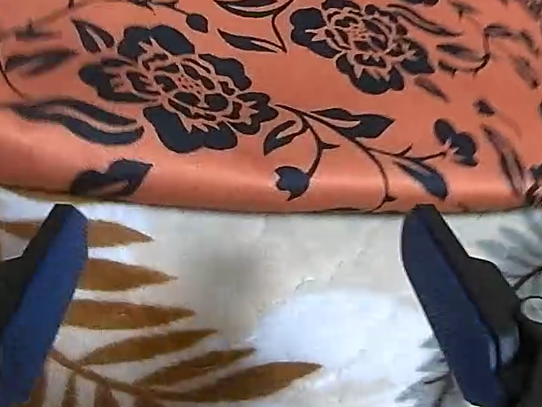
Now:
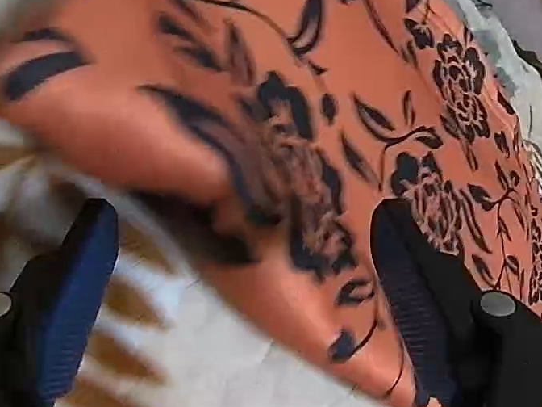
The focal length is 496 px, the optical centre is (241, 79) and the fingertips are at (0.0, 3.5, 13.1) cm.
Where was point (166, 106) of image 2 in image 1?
[15, 114]
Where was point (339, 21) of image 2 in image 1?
out of view
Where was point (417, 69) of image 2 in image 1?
out of view
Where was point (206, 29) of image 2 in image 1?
[56, 36]
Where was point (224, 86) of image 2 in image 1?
[76, 67]
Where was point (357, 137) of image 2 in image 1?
[238, 26]
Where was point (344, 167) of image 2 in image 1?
[237, 52]
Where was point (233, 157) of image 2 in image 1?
[75, 118]
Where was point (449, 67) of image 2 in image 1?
out of view
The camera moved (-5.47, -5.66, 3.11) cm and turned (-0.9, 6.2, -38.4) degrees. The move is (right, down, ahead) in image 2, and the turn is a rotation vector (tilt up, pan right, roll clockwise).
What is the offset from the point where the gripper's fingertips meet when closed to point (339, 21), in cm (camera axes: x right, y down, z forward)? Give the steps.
Same point in image 1: out of view, so can't triangulate
Depth ≈ 21.6 cm
Right of the camera ≈ 4.4 cm
Down from the camera ≈ -2.6 cm
From the fingertips = (right, down, depth) - fingertips = (4.4, -2.6, 21.6) - (0.0, 3.5, 13.1) = (4.4, -6.1, 8.5) cm
Between the fingers? no
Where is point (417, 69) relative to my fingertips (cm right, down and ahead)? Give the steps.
Same point in image 1: out of view, so can't triangulate
Depth ≈ 26.8 cm
Right of the camera ≈ 10.0 cm
Down from the camera ≈ -0.6 cm
From the fingertips = (right, down, depth) - fingertips = (10.0, -0.6, 26.8) - (0.0, 3.5, 13.1) = (10.0, -4.1, 13.7) cm
Between the fingers? no
